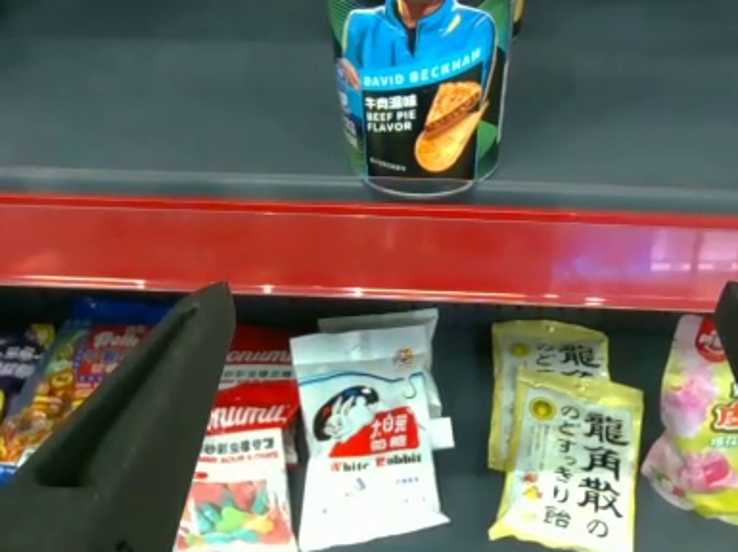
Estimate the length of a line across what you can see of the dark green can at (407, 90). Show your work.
Physical span ≈ 6.2 cm
Opposite edges: (338, 90), (505, 90)
Apparent span = 505 - 338 = 167 px
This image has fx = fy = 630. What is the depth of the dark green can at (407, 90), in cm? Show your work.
Distance = focal length · physical span / apparent span = 630 · 6.2 / 167 = 23.4 cm
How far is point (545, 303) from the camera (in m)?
0.268
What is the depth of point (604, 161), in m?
0.271
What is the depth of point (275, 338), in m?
0.732
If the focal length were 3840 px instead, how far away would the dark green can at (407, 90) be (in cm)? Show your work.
Distance = focal length · physical span / apparent span = 3840 · 6.2 / 167 = 142.6 cm
